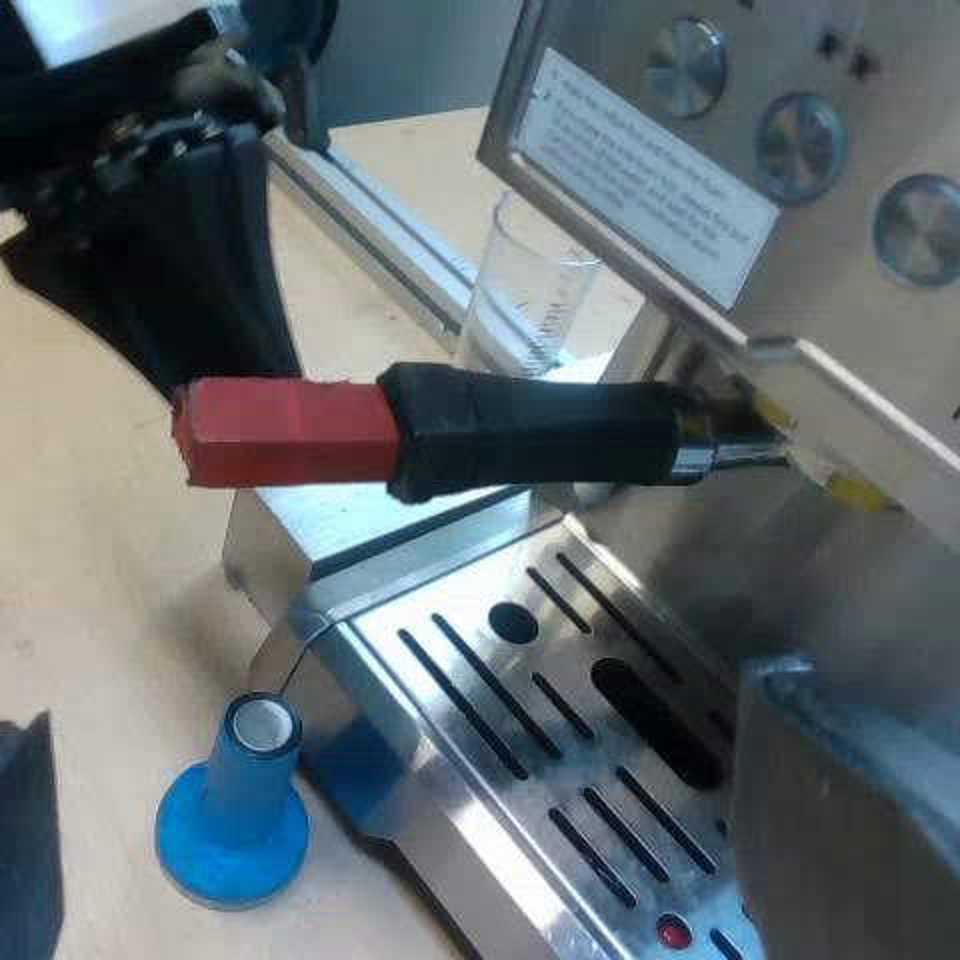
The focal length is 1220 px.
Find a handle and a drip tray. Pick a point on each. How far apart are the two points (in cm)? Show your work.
Handle: at (535, 431), depth ≈ 27.7 cm
Drip tray: at (571, 681), depth ≈ 41.9 cm
Offset across the image ≈ 8.4 cm
Depth offset = 41.9 - 27.7 = 14.2 cm
Distance = √(offset across the image² + depth offset²) = √(8.4² + 14.2²) = 16.5 cm
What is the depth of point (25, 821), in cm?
10.0
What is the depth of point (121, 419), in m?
0.542
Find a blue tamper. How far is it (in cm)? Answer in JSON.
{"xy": [237, 799], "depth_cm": 37.1}
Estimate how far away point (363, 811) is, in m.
0.405
